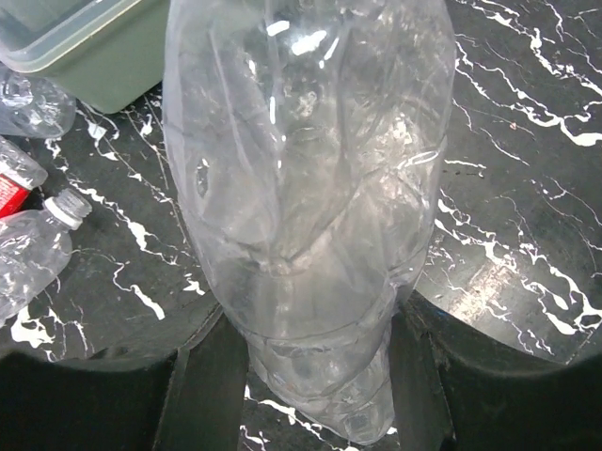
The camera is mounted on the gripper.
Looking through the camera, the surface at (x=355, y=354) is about 102 mm away.
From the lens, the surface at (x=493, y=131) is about 360 mm away.
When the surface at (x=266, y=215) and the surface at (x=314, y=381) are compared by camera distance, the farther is the surface at (x=314, y=381).
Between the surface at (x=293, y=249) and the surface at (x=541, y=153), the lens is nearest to the surface at (x=293, y=249).
